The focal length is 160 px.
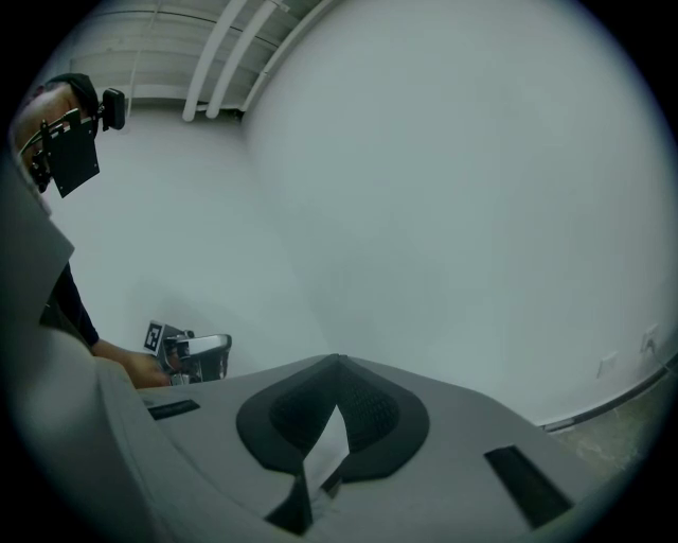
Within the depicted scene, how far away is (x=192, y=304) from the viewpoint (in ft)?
2.065

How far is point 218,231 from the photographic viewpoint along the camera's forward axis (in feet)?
2.863

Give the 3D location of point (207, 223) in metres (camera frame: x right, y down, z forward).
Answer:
(-0.850, -0.303, 0.836)

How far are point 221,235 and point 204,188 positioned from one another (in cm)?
44.9

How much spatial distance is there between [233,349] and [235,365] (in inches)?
3.21

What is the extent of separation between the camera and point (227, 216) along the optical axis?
0.948 meters

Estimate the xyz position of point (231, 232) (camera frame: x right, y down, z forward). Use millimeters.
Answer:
(-715, -249, 931)

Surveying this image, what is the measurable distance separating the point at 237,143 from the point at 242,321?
5.871 feet

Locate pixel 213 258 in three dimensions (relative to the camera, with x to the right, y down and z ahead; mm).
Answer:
(-736, -71, 795)

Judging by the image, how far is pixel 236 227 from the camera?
0.971m

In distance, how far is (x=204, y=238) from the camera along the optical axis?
0.797m

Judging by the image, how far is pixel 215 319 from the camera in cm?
68.3

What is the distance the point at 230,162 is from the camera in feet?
3.712

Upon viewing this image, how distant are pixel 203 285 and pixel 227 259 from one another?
0.215 metres

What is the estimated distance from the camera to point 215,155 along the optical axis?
41.13 inches

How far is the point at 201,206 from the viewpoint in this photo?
33.05 inches

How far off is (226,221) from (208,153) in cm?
81.8
